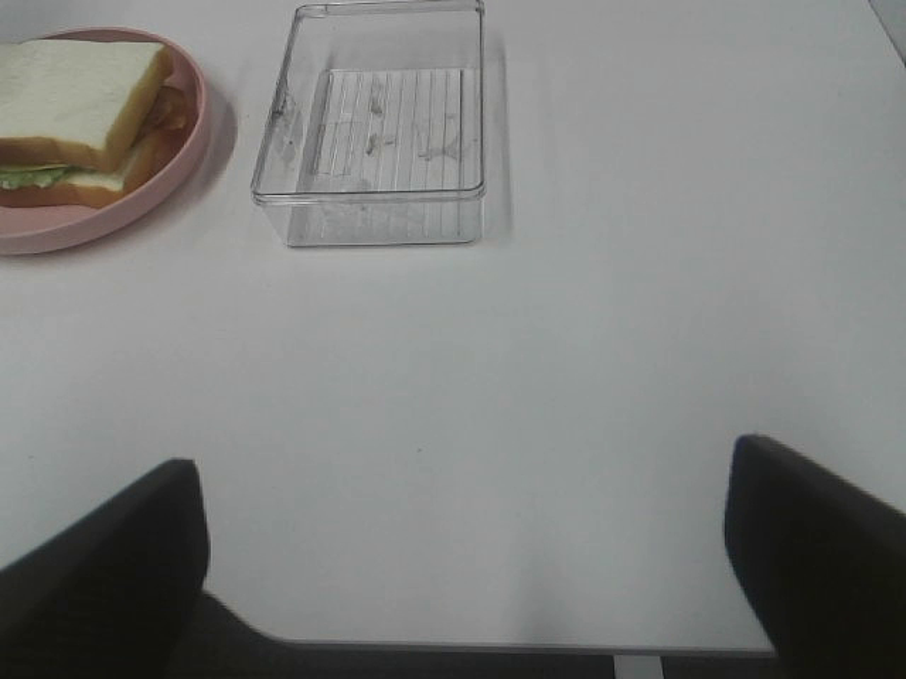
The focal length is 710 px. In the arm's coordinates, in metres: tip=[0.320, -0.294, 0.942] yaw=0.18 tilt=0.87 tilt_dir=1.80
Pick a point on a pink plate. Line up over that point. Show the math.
Pink plate: pixel (30, 229)
Going straight down, the gripper lands at: (467, 623)
Error right in the image ≈ -0.269 m
Error up in the image ≈ 0.232 m
Image right, in the arm's axes = (cos(yaw), sin(yaw)) = (cos(0.18), sin(0.18)) = (0.984, 0.179)
Image up, in the arm's axes = (-sin(yaw), cos(yaw)) = (-0.179, 0.984)
Move = error right * image right + error up * image up = -0.269 * (0.984, 0.179) + 0.232 * (-0.179, 0.984) = (-0.306, 0.180) m
Goal = tip + move = (0.320, -0.294) + (-0.306, 0.180) = (0.014, -0.114) m
Distance to move = sqrt((-0.306)^2 + 0.180^2) = 0.355 m
Lined up before moving (within 0.02 m)? 0.355 >= 0.02, so no
